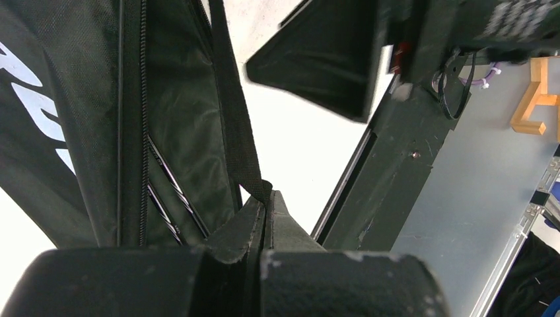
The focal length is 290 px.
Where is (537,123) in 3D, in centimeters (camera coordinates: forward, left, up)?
(48.6, -44.6, 6.6)

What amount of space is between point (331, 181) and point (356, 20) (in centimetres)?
25.5

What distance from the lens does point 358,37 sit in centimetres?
12.6

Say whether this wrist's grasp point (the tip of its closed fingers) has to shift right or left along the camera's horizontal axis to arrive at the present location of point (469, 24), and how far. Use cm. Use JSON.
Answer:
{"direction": "right", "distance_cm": 8.5}

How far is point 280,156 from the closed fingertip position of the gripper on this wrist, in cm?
17.0

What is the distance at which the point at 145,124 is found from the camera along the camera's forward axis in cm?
23.7

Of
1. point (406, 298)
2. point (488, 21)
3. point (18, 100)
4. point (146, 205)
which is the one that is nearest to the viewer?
point (406, 298)

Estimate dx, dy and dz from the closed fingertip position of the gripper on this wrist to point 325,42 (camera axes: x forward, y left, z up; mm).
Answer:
(-14, -28, 74)

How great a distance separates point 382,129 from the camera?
379 mm

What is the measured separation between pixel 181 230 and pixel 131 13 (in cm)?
19.1

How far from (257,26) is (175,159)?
14.7 centimetres

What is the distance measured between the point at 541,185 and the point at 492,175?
8.61 inches

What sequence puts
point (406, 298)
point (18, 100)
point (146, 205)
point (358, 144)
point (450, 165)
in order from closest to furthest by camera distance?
1. point (406, 298)
2. point (18, 100)
3. point (146, 205)
4. point (358, 144)
5. point (450, 165)

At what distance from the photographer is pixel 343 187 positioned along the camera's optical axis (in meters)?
0.37

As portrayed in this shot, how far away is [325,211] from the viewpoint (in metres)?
0.37

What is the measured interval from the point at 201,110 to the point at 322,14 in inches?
6.63

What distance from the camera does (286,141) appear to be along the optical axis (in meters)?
0.32

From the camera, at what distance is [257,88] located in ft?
0.94

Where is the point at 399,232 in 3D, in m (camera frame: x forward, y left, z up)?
(0.445, -0.190, -0.110)

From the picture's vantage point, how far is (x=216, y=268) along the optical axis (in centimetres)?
4.1

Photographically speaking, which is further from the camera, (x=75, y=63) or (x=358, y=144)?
(x=358, y=144)

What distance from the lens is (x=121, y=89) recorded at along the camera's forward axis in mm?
225

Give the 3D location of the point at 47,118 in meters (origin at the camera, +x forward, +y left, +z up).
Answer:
(0.211, 0.173, 0.033)

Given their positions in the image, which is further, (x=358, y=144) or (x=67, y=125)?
(x=358, y=144)

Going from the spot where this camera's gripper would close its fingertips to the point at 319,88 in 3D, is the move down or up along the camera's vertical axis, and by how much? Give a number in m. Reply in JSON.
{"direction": "up", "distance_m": 0.057}

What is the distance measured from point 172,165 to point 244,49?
0.13 m

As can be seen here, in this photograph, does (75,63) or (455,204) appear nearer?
(75,63)
